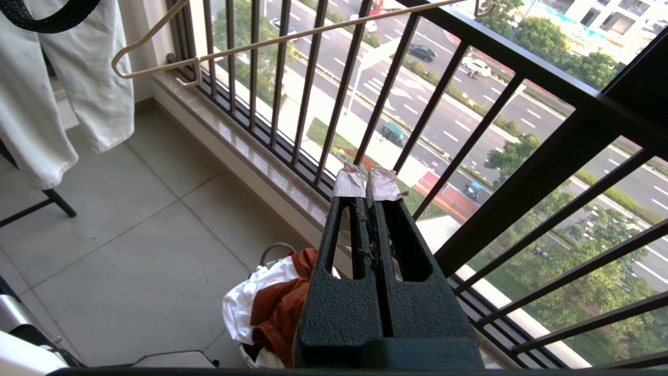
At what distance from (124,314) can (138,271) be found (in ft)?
0.47

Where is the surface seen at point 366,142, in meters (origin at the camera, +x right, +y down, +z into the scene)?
(0.098, -0.130, 0.950)

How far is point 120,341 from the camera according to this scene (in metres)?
1.09

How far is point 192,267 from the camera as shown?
4.029ft

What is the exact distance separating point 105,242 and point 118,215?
11.1 centimetres

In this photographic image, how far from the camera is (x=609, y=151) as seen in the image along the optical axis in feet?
1.90

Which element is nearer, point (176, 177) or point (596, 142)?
point (596, 142)

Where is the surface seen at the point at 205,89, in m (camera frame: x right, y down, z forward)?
(-0.522, -0.419, 1.417)

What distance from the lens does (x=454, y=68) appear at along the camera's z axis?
0.68 m

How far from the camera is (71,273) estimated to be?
1183mm

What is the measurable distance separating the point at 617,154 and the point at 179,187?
1377 mm

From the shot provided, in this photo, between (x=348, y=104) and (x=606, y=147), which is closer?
(x=606, y=147)

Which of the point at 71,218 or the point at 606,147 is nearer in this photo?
the point at 606,147

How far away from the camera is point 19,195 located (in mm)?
1296

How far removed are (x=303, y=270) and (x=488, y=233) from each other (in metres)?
0.47

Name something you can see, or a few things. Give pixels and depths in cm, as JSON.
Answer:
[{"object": "garment", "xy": [282, 308], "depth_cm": 83.9}]

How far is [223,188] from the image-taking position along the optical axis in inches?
54.92

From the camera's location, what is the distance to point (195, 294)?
1.18 m
